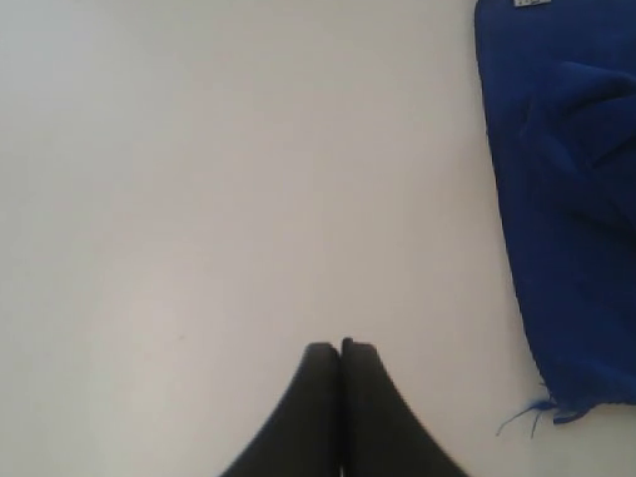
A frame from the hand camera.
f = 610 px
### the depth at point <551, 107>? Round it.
41cm

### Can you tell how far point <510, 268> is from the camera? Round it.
38cm

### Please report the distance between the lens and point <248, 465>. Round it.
8cm

